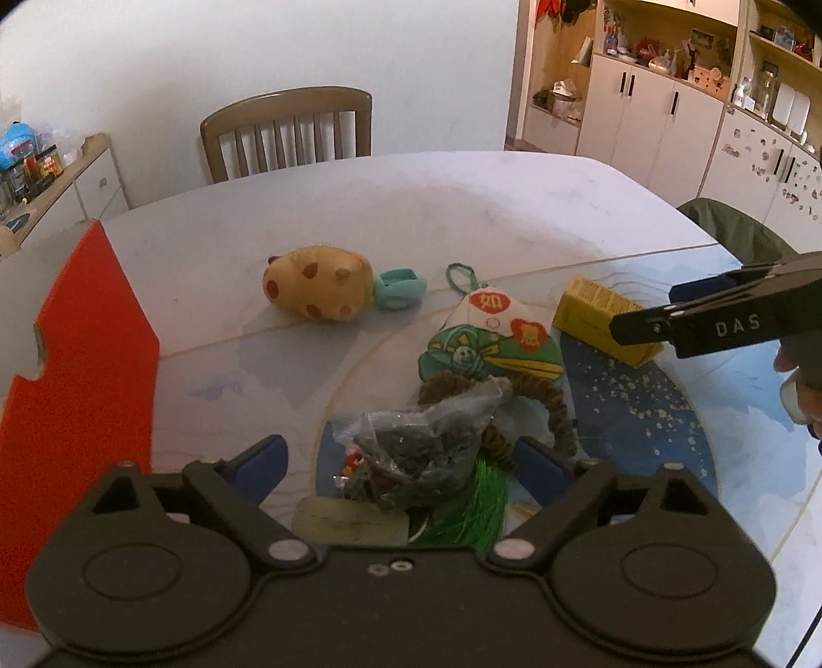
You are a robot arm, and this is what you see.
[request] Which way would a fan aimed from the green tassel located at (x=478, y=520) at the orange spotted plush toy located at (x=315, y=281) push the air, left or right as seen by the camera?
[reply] Left
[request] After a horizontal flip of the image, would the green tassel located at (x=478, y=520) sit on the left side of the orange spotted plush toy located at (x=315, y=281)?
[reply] Yes
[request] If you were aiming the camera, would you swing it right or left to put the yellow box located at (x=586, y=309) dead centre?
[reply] Right
